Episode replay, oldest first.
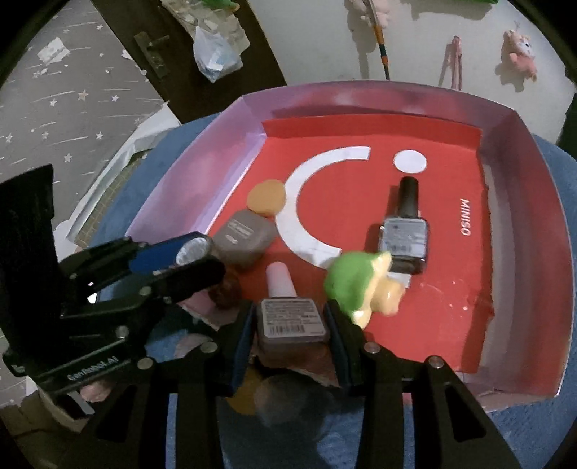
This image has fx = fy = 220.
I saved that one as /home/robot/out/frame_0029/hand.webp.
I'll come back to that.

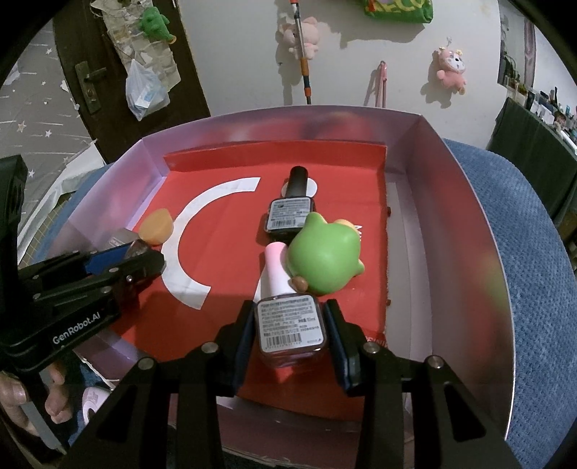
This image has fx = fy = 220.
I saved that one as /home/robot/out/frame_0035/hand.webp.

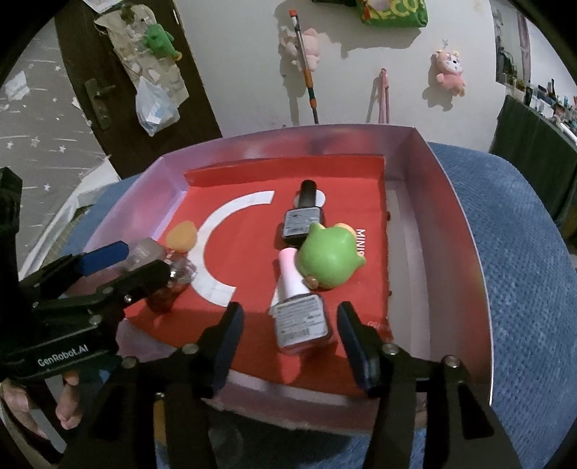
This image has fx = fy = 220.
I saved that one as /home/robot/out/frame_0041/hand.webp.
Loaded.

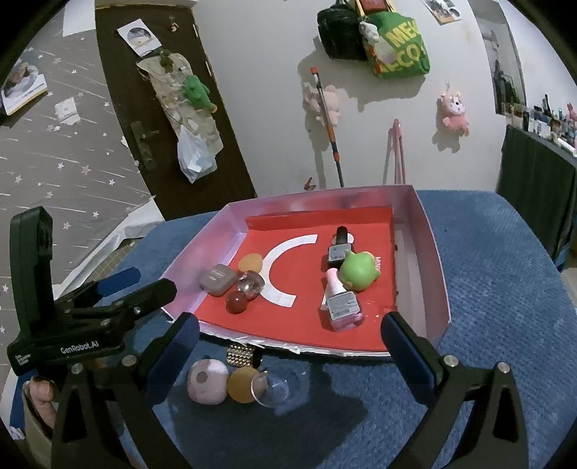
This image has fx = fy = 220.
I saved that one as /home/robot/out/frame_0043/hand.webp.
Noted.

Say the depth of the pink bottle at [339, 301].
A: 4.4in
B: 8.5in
B
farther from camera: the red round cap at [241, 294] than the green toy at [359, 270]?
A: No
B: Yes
B
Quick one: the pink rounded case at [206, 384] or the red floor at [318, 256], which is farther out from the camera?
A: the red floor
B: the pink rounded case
A
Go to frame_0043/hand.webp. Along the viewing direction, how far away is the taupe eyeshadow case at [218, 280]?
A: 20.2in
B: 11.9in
B
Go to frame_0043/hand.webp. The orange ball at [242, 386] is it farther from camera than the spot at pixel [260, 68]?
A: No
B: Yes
A
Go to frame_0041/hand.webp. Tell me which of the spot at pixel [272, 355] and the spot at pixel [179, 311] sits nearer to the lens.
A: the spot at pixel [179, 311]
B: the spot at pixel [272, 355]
B
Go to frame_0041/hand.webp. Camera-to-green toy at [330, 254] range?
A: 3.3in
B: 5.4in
B
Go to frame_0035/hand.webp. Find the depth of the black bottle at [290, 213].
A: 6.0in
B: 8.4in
A
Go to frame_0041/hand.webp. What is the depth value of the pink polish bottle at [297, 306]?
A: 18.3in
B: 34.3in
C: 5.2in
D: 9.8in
C
